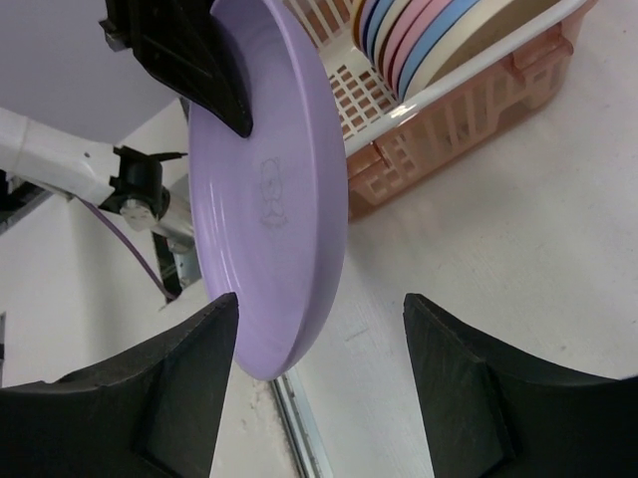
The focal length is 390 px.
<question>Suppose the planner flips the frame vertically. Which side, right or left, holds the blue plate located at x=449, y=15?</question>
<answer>right</answer>
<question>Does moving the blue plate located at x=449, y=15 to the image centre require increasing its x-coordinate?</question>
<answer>no</answer>
